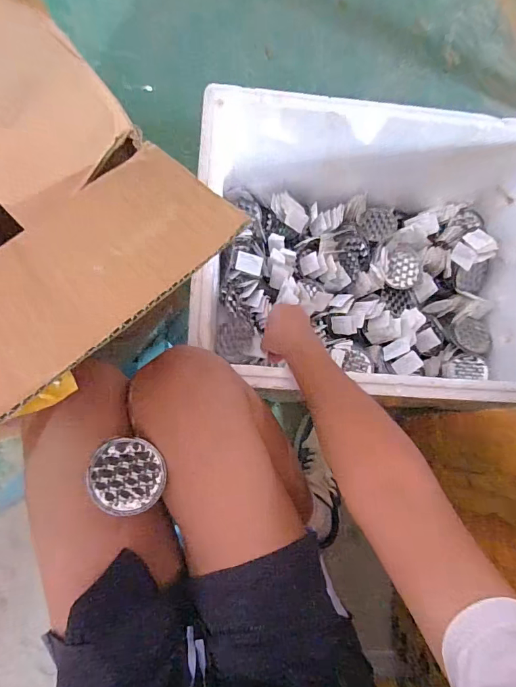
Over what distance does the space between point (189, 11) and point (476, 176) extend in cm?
72.8

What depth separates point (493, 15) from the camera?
1069mm

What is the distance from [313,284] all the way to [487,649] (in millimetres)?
675

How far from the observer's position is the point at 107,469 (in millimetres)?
404

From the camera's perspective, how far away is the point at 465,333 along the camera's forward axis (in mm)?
778

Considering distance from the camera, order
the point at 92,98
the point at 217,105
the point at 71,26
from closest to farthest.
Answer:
the point at 92,98 < the point at 217,105 < the point at 71,26

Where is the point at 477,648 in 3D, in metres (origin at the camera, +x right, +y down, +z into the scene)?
(0.143, 0.199, 0.245)

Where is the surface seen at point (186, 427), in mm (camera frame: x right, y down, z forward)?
(-75, 90, 421)

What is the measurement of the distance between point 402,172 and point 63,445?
72.5cm

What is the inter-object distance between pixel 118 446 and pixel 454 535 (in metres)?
0.323

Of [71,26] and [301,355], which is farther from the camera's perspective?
[71,26]

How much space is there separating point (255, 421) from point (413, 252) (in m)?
0.525

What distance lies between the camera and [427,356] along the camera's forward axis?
31.31 inches

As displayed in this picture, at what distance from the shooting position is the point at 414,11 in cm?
100.6

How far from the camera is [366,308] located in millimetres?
774

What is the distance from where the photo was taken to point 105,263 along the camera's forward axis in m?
0.265

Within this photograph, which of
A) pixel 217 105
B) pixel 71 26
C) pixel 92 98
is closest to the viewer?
pixel 92 98

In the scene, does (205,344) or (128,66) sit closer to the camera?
(205,344)

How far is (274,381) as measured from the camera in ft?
1.793

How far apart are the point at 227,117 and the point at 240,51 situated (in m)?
0.425

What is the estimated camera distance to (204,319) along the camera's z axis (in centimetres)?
56.6

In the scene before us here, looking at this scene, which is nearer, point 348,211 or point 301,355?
point 301,355

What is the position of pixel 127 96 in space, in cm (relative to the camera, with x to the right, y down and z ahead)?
(-27.8, -51.4, 92.9)
